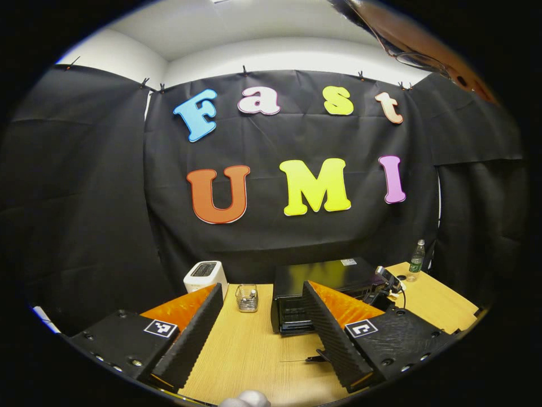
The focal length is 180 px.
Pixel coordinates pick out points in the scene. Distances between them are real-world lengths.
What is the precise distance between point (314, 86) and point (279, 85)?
195 mm

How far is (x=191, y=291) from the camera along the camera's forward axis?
49.9cm

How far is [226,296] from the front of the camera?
0.623 metres

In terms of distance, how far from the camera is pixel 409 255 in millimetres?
800

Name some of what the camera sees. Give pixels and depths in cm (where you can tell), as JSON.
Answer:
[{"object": "wooden table", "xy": [245, 350]}, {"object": "black electric oven", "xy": [324, 277], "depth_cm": 45.9}, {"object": "white toaster", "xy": [205, 275], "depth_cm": 54.5}, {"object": "small wire basket", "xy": [247, 298]}, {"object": "bottle", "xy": [418, 256]}]

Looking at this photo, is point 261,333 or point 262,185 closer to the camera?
point 261,333

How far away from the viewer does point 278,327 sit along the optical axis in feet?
1.302

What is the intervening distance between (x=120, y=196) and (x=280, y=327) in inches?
31.79

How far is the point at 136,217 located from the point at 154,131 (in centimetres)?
50.9

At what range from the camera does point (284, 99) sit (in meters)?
0.792

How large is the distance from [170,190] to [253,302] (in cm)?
66.5

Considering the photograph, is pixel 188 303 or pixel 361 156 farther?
pixel 361 156

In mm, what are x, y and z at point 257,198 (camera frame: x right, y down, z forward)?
(-58, -24, 783)

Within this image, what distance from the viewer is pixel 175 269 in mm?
791

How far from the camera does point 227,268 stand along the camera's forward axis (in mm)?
774

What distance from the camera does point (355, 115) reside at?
2.644 feet

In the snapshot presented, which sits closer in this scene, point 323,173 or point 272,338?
point 272,338

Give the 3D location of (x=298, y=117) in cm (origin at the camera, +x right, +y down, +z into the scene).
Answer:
(13.7, -48.0, 79.2)
